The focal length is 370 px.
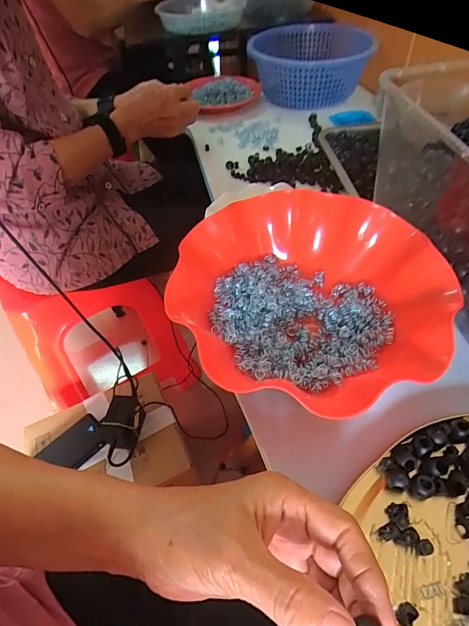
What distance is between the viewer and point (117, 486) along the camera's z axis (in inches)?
9.05

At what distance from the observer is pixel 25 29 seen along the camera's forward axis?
0.612 m

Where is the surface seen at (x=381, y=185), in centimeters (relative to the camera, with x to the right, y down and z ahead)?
(16.3, -14.1, 41.3)

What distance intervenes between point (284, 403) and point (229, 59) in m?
1.844

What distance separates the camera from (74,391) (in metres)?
0.875

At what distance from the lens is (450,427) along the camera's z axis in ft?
0.930

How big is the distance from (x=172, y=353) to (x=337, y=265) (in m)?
0.661

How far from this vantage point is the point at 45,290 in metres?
0.688

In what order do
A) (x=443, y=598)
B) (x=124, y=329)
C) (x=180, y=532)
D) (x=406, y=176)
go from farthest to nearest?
(x=124, y=329), (x=406, y=176), (x=443, y=598), (x=180, y=532)

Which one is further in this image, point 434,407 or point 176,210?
point 176,210

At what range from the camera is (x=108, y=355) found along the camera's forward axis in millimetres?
1169

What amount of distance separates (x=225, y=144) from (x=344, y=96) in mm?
323

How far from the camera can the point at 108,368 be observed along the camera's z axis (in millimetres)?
1188

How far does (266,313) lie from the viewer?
12.76 inches

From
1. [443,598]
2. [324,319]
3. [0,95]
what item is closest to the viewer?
[443,598]

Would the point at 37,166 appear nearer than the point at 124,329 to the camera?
Yes

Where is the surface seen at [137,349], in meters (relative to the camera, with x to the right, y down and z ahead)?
(-0.321, 0.121, 1.226)

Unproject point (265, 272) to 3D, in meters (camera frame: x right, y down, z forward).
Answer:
(0.030, -0.040, 0.363)

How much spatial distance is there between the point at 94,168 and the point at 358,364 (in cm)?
59.8

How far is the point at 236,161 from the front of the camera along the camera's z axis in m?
0.664

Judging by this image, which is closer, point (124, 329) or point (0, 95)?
point (0, 95)

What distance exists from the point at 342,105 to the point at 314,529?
0.891 metres

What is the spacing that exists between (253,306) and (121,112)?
0.466 meters
